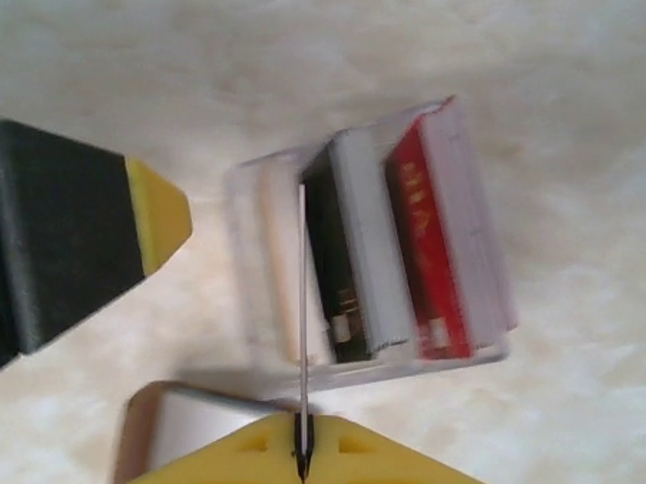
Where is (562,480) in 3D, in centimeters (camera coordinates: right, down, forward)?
(10.6, 10.6, 25.3)

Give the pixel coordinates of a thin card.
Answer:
(302, 287)

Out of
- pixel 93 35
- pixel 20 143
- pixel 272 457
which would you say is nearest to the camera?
pixel 272 457

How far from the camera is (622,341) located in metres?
0.257

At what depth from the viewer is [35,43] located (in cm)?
33.8

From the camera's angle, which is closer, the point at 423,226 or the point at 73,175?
the point at 73,175

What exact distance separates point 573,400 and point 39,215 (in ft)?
0.761

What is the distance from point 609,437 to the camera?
0.828 feet

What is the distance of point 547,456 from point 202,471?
0.227m

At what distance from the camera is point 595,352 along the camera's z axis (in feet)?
0.847

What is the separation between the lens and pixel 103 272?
151 mm

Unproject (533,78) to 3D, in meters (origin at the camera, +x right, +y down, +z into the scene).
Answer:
(0.104, -0.082, 0.281)

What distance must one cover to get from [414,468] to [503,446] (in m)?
0.209

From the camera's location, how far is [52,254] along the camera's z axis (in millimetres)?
142

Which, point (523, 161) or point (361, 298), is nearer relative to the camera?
point (361, 298)

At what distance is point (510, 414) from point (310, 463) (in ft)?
0.697

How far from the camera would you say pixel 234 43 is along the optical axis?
31.4 cm

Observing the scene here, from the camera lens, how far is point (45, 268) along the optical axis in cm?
14.0
